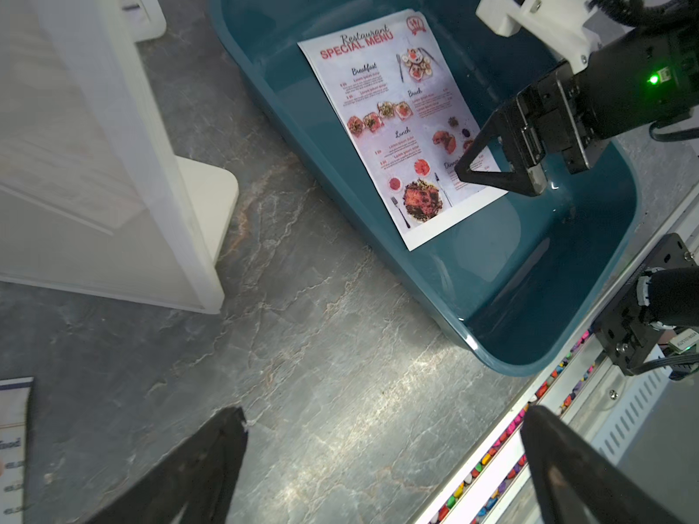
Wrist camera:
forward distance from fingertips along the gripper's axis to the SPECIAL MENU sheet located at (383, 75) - 0.281 m
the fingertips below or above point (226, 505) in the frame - above
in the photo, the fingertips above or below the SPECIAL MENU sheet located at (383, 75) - below
